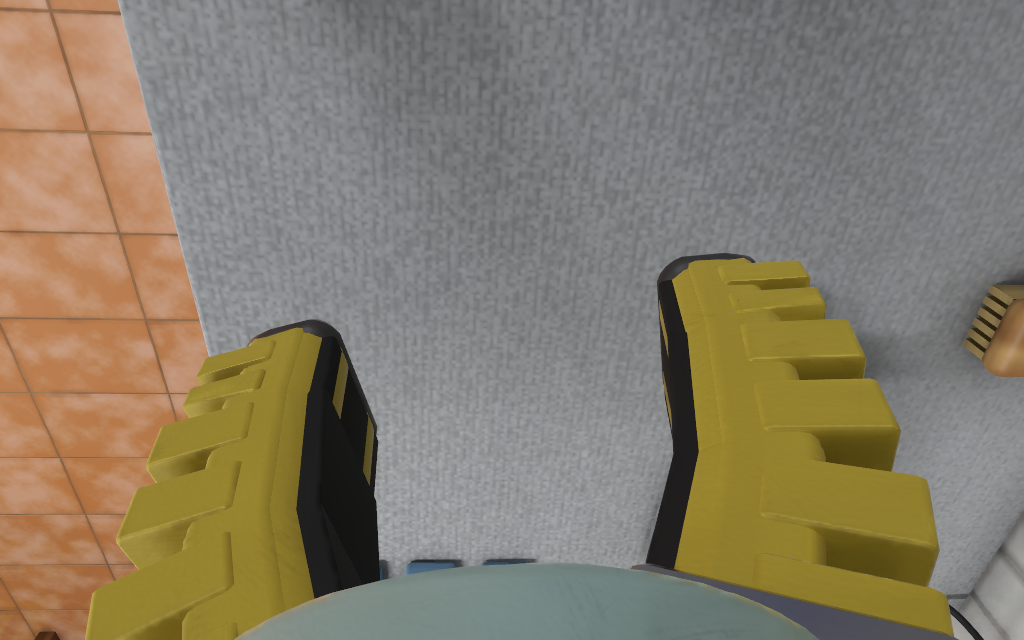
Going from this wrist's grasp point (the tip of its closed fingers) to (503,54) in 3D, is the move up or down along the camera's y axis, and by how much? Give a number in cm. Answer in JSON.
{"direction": "up", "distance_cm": 14.6}

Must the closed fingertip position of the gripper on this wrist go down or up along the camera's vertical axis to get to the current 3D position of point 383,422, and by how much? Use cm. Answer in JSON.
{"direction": "down", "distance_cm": 5.9}

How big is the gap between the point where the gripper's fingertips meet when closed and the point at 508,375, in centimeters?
29.2

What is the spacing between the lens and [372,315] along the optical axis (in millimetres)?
381

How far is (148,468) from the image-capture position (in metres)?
0.09

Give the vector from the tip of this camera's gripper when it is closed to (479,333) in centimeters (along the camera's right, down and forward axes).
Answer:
(-2.0, -0.4, 27.3)

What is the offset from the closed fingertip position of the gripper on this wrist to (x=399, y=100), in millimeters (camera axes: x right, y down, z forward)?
(-58, -126, 200)

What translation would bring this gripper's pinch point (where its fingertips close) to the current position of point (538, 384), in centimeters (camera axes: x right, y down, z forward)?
(1.9, 3.1, 29.5)

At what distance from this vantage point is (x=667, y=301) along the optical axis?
0.10 meters

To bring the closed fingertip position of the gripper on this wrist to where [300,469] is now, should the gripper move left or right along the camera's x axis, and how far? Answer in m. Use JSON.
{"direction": "left", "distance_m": 0.029}

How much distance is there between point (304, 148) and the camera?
328 millimetres

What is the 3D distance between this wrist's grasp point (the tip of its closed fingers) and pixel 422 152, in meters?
0.24

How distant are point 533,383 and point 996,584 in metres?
0.46

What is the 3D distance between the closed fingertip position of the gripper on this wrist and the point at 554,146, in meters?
0.24

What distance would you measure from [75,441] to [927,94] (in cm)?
181.3

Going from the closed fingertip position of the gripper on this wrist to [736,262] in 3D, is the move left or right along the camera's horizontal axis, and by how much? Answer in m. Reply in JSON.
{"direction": "right", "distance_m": 0.041}

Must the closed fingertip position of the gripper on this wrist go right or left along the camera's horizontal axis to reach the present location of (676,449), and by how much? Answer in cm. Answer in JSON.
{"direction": "right", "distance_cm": 2.2}

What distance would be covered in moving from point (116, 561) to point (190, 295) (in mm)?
951

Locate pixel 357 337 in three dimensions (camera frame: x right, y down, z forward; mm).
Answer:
(-98, 11, 389)

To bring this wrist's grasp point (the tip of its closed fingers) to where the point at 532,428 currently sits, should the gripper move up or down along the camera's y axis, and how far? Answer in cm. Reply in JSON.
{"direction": "down", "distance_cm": 6.5}
